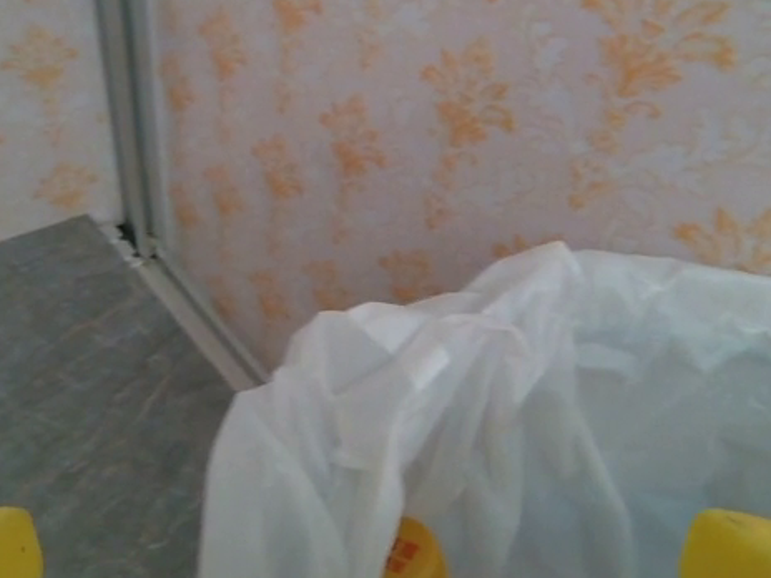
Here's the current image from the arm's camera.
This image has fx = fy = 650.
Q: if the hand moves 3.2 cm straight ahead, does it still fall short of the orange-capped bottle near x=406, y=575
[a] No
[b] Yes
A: [b] Yes
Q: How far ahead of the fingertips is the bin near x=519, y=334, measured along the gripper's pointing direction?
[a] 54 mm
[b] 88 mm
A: [b] 88 mm
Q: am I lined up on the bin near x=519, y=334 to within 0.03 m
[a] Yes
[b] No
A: [b] No
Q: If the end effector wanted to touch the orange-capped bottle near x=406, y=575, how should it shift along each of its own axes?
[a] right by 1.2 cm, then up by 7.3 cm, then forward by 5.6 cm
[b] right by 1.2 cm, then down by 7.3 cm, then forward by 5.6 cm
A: [b] right by 1.2 cm, then down by 7.3 cm, then forward by 5.6 cm
